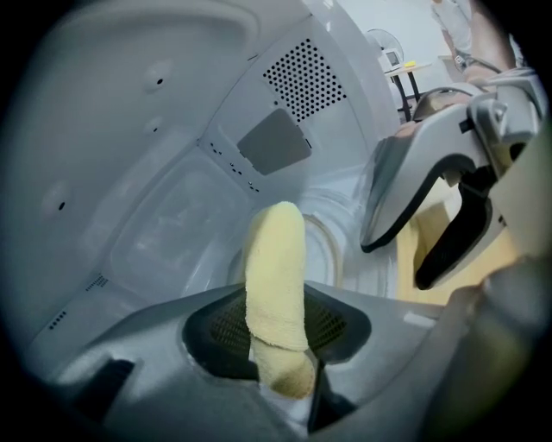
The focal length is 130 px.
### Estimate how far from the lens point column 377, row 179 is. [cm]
Approximately 7.3 cm

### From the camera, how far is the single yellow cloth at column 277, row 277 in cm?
Approximately 7.6 cm

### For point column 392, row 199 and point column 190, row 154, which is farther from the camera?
Point column 190, row 154

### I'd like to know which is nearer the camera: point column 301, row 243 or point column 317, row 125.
Point column 301, row 243

